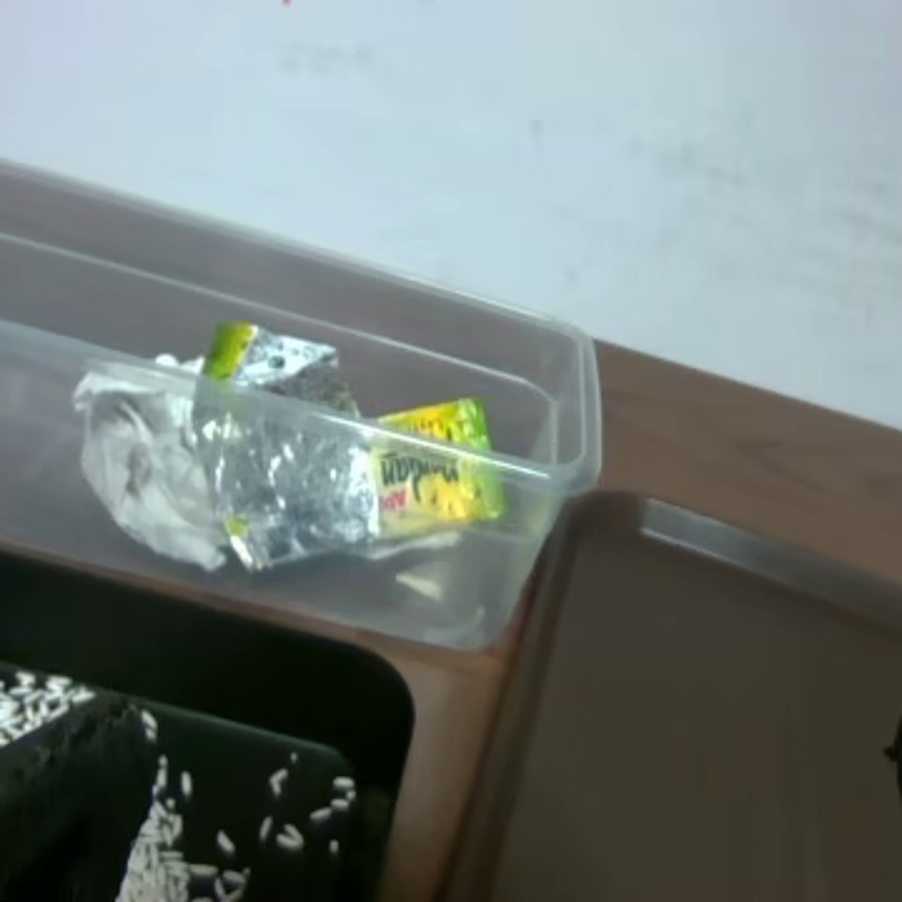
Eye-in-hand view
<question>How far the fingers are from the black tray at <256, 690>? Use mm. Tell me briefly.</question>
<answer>Estimated at 196 millimeters.</answer>
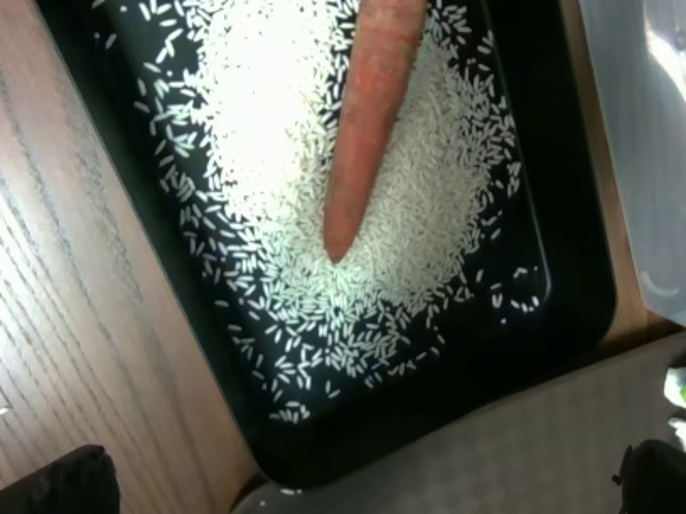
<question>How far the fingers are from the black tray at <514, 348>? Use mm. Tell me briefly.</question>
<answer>Estimated at 216 millimeters.</answer>
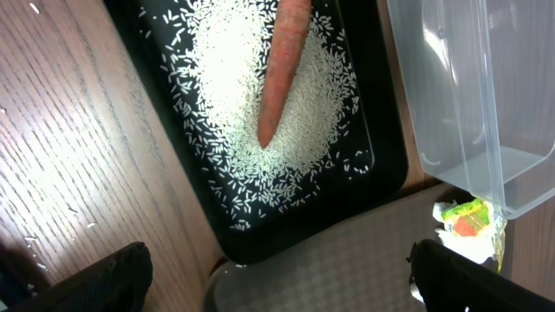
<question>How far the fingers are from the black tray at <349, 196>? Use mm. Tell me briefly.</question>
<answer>Estimated at 211 millimeters.</answer>
